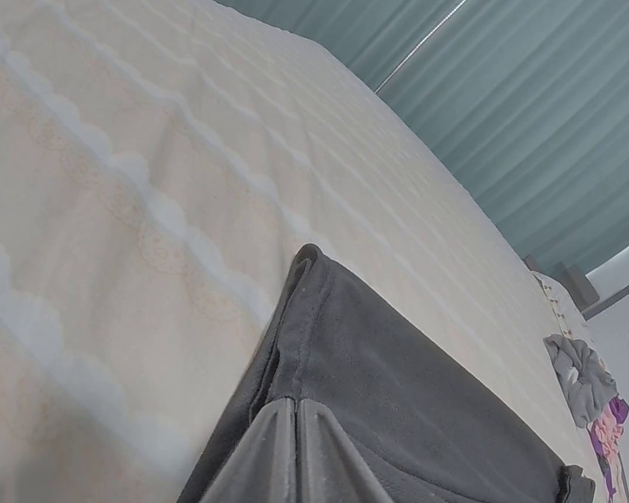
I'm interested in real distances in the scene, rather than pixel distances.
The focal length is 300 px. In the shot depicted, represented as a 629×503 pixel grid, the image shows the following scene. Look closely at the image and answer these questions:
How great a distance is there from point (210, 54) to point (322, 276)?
0.288m

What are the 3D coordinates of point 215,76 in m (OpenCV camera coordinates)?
(-0.093, -0.168, 0.255)

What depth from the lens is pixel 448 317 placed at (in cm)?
28.3

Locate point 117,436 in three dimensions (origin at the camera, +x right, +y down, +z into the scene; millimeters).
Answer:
(-59, 57, 72)

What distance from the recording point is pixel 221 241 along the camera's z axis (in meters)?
0.147

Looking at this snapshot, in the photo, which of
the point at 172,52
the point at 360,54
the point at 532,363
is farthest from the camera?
the point at 360,54

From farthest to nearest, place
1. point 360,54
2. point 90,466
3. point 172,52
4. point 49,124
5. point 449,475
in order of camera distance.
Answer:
1. point 360,54
2. point 172,52
3. point 449,475
4. point 49,124
5. point 90,466

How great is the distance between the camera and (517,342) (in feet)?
1.406

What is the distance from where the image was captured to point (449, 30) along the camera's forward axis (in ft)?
3.833

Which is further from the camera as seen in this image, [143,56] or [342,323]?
[143,56]

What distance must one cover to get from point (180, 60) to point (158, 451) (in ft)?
0.958

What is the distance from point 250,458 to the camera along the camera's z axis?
2.40 inches

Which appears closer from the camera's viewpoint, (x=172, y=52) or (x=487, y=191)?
(x=172, y=52)

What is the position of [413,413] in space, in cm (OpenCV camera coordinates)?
(5.8, 9.2, 15.6)

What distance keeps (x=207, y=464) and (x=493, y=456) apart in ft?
0.733

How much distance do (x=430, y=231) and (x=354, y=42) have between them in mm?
1346

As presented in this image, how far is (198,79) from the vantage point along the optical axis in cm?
23.0

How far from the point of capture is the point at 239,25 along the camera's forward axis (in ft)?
1.522

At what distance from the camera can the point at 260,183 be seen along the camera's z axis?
198mm

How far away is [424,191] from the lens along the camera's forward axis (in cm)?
55.4

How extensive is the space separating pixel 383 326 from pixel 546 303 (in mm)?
1373

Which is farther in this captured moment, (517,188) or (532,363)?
(517,188)

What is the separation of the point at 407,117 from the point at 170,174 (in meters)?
1.538
